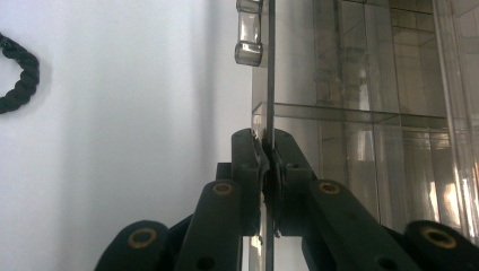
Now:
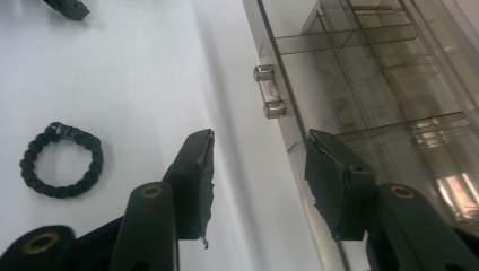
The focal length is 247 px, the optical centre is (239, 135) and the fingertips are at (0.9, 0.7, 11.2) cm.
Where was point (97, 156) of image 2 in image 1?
[29, 75]
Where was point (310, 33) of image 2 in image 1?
out of view
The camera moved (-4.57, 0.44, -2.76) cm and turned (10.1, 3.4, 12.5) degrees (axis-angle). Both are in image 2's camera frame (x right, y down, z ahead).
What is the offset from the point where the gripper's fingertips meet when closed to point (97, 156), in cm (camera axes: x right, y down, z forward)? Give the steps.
In image 1: (29, 75)
Lens distortion: small
Without the rotation = (29, 75) rotated by (-10.1, -3.4, -12.5) degrees = (1, 167)
Parallax in x = 1 - 97 = -96 px
Pixels from centre = 1 - 239 = -238 px
Depth = (focal length · move right - pixels from centre · move ahead) / parallax = (247 · (-4.57) - (-238) · (-2.76)) / (-96) = (-1128.79 - 656.88) / (-96) = -1785.67 / (-96) = 18.6 cm
Right of the camera = (x - centre x) · depth / focal length = (97 - 239) · 18.6 / 247 = -10.7 cm
Down from the camera = (y - centre y) · depth / focal length = (156 - 135) · 18.6 / 247 = 1.6 cm
From the fingertips = (right, down, depth) - fingertips = (-10.7, 1.6, 18.6) - (0.9, 0.7, 11.2) = (-11.6, 0.9, 7.4) cm
Between the fingers? no
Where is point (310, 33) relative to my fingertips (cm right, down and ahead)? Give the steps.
In image 1: out of view, so can't triangulate
Depth by eye ≈ 26.3 cm
Right of the camera = (x - centre x) · depth / focal length = (310 - 239) · 26.3 / 247 = 7.6 cm
Down from the camera = (y - centre y) · depth / focal length = (33 - 135) · 26.3 / 247 = -10.9 cm
From the fingertips = (right, down, depth) - fingertips = (7.6, -10.9, 26.3) - (0.9, 0.7, 11.2) = (6.7, -11.6, 15.1) cm
Between the fingers? no
